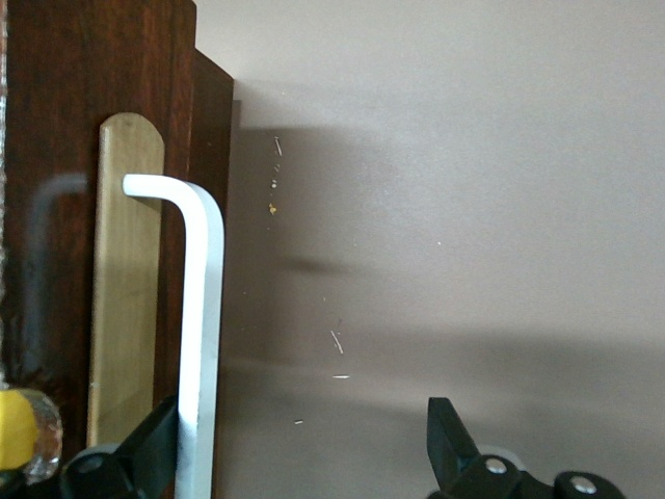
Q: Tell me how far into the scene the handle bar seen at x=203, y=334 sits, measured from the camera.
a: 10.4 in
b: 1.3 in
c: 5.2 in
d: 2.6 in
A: c: 5.2 in
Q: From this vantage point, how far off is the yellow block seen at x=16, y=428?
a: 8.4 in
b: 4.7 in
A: b: 4.7 in
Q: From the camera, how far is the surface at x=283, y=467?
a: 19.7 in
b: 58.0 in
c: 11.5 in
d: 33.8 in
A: c: 11.5 in
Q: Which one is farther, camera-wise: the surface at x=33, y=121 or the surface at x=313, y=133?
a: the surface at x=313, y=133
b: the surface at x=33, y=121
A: a: the surface at x=313, y=133
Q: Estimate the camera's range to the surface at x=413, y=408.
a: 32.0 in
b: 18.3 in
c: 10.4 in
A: c: 10.4 in
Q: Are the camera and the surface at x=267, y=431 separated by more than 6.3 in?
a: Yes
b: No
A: a: Yes
